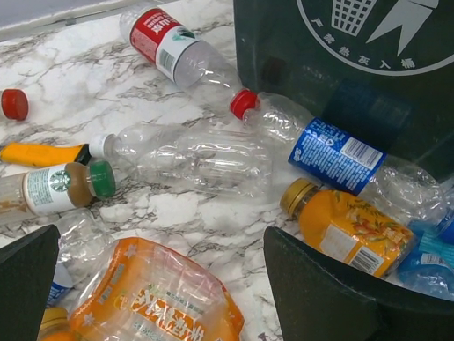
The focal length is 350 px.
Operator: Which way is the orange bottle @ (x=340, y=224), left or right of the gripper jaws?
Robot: right
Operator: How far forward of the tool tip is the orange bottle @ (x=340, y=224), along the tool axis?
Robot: approx. 9.1 cm
